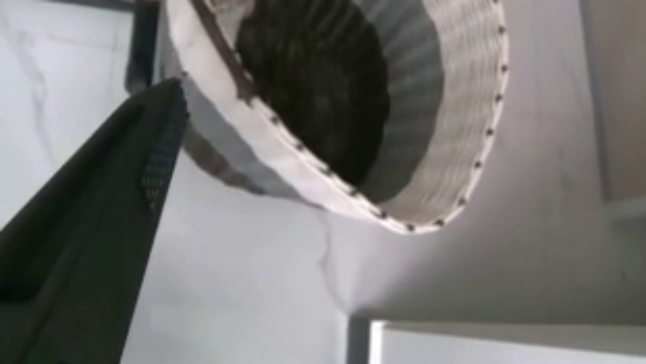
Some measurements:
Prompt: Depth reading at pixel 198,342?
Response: 103.7 cm

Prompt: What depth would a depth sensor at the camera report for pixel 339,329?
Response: 111.4 cm

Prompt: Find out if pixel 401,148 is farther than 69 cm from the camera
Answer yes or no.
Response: Yes

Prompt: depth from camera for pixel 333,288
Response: 111.7 cm

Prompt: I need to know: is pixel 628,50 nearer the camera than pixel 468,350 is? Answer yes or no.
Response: No

